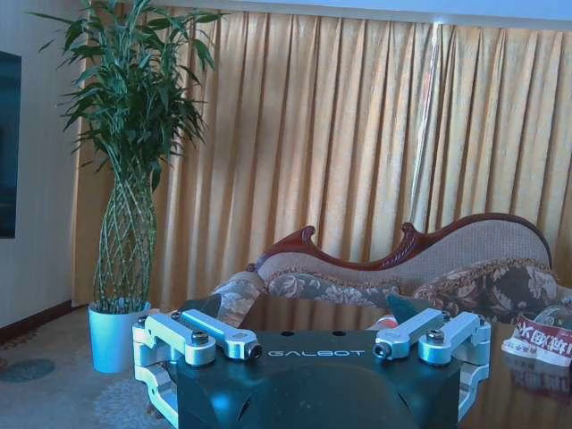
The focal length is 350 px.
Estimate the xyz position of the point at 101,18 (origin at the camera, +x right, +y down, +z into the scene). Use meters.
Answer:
(-1.261, -1.365, 2.368)

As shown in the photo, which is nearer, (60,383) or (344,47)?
(60,383)

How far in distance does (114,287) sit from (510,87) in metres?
2.918

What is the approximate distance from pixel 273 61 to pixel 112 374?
2263mm

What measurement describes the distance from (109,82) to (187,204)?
1037mm

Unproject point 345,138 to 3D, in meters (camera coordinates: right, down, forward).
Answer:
(0.417, -0.576, 2.525)

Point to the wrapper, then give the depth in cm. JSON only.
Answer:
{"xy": [541, 340], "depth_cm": 65.1}

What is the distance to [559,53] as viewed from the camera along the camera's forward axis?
2.413 m

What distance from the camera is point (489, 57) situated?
8.056 feet

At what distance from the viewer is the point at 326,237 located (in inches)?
101.71

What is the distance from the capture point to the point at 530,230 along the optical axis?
193.9 centimetres

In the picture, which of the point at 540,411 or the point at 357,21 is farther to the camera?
the point at 357,21

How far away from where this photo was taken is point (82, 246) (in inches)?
105.51

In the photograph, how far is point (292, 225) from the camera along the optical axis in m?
2.567

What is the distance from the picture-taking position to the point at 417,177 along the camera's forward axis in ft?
8.199

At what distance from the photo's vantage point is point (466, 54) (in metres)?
2.460

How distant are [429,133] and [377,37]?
77.1 centimetres
